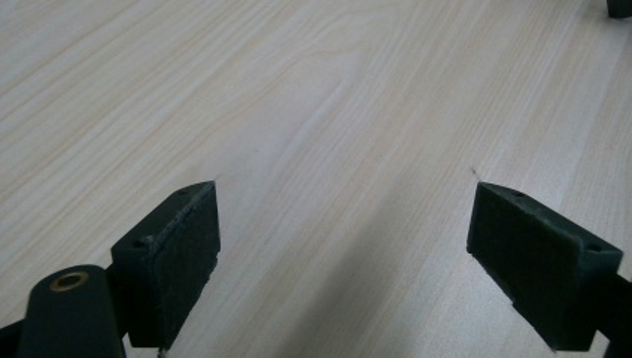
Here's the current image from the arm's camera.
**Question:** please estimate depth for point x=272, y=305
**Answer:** 0.132 m.

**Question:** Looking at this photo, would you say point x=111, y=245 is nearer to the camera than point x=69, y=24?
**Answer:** Yes.

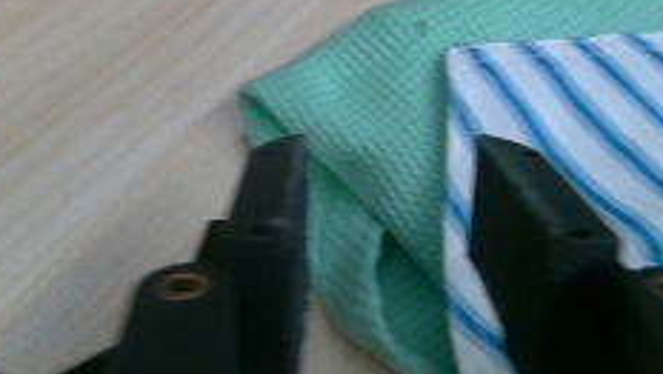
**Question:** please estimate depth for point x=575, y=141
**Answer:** 0.134 m.

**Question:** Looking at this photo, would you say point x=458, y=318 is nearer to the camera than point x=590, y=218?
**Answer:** No.

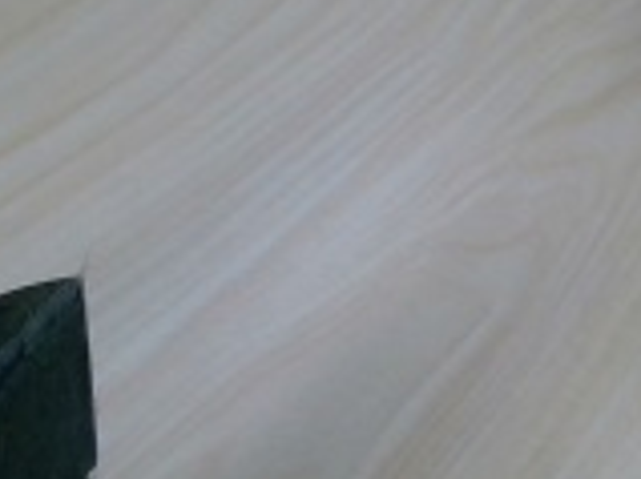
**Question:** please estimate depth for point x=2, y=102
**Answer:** 0.276 m.

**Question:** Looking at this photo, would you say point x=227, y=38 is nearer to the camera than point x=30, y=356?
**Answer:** No.

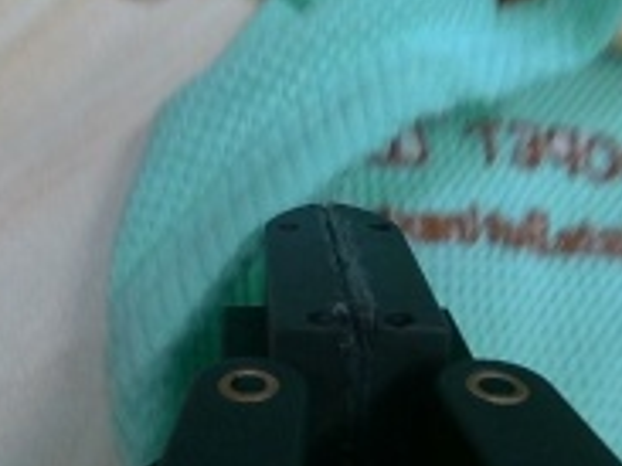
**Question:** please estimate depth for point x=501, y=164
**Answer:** 0.139 m.

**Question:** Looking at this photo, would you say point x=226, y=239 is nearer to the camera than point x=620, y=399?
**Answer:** Yes.

